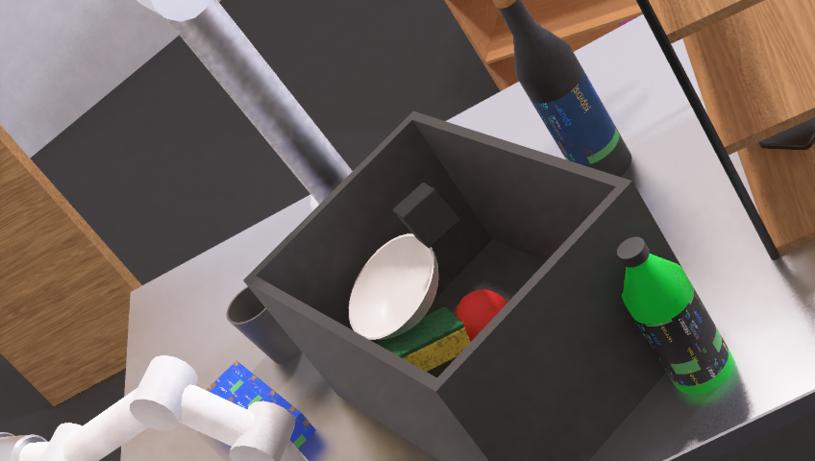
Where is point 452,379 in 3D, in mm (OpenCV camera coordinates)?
(44, 146, 1439)

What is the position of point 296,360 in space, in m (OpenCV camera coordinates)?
(-0.148, 0.174, 1.966)

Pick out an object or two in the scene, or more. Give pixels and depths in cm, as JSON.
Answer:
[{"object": "sponge", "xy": [431, 340], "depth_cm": 170.8}, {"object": "block", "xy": [426, 214], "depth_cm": 169.9}]

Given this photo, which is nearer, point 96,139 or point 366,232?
point 366,232

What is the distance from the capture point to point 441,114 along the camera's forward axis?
349.6 cm

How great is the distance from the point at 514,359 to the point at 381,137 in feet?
6.953

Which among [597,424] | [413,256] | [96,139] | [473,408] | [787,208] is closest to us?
[473,408]

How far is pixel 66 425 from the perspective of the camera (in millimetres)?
1727

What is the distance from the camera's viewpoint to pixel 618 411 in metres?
1.582

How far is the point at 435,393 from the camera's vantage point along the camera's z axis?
1437mm

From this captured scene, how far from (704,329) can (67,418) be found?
2177 mm

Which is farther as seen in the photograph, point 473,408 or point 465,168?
point 465,168

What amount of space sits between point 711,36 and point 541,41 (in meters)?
0.205

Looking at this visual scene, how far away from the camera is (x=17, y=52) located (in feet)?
14.437

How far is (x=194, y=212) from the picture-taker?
3763 mm

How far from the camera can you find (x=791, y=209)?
167.4 cm

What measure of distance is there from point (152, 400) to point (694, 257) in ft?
2.099

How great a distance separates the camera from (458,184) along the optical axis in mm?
1868
